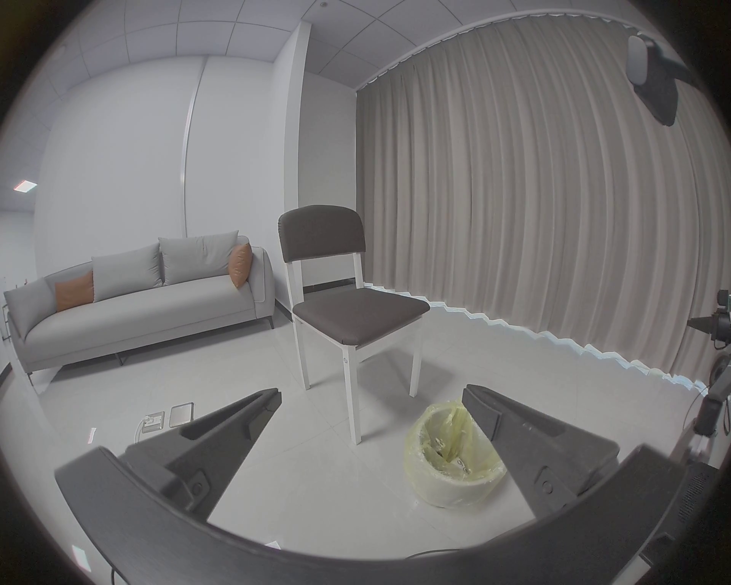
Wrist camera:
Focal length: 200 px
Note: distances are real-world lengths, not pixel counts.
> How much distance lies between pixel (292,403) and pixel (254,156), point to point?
2.12 m
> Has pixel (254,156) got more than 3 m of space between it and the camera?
no
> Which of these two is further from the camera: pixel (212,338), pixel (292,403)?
pixel (212,338)
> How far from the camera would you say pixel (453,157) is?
1.44 m
